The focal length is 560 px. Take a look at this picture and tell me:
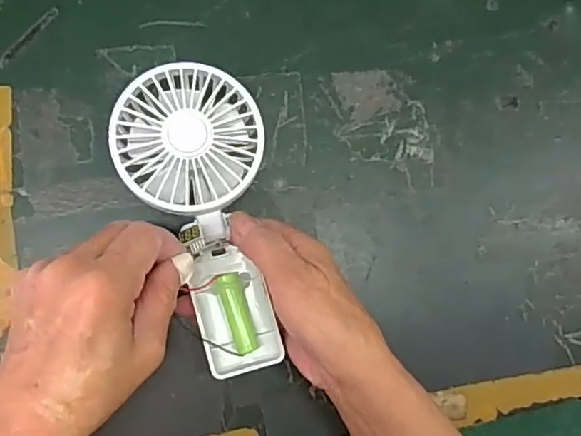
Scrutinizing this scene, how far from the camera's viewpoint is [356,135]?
1.284 feet

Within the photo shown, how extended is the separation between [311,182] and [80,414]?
8.16 inches

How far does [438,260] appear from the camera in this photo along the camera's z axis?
1.294 feet

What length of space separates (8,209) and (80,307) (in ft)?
0.444

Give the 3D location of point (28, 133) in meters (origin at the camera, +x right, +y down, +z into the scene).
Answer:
(-0.165, -0.053, 0.353)

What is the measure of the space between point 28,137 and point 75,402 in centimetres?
18.3

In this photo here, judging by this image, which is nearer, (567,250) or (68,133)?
(68,133)

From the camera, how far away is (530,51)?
0.419 metres

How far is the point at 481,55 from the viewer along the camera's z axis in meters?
0.412

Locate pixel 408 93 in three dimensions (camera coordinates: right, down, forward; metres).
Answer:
(0.083, -0.087, 0.401)

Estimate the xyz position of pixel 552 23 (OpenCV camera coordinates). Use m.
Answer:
(0.193, -0.143, 0.423)

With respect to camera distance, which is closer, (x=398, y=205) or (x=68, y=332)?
(x=68, y=332)

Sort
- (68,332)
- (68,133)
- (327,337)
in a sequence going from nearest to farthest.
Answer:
(68,332)
(327,337)
(68,133)

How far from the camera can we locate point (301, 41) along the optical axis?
1.282ft

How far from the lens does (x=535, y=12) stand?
42.2 cm

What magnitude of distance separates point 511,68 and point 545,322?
186 mm

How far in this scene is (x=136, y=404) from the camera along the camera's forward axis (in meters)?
0.350

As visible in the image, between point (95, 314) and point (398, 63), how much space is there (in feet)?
0.886

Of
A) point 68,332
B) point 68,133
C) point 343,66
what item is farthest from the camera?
point 343,66

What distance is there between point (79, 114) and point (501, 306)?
1.034 feet

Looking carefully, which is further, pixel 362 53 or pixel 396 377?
pixel 362 53

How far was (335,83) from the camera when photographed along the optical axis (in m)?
0.392

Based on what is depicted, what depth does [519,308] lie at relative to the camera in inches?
15.73
